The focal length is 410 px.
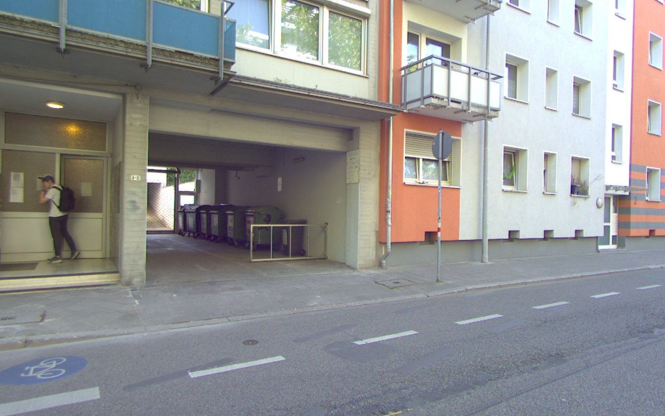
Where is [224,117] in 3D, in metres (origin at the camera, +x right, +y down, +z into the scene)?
(-2.34, -1.87, 8.79)

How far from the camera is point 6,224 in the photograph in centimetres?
825

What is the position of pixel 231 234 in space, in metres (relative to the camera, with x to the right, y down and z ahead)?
(-3.59, 0.88, 14.34)

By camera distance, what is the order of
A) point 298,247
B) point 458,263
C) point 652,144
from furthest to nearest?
point 652,144 → point 298,247 → point 458,263

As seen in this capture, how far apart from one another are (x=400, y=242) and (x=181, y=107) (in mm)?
6221

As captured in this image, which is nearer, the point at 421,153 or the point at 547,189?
the point at 421,153

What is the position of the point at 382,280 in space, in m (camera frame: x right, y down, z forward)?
(1.03, 1.47, 8.68)

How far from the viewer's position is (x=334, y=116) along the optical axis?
9.69 metres

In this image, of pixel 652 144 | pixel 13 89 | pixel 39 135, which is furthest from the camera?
pixel 652 144

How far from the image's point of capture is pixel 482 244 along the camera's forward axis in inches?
476

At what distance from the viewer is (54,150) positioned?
28.5ft

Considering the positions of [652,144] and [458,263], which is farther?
[652,144]

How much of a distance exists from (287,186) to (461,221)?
5.53 metres

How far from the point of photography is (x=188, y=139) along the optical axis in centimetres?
1286

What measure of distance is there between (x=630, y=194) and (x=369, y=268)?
45.3ft

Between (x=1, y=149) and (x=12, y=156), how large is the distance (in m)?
0.22

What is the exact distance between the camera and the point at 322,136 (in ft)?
33.5

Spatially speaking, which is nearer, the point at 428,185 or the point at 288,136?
the point at 288,136

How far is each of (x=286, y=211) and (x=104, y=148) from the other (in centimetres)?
594

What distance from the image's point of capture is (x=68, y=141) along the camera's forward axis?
29.0ft

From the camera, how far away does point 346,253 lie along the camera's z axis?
10.4 metres

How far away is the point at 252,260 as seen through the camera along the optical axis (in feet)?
33.4

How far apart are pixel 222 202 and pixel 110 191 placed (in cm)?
770
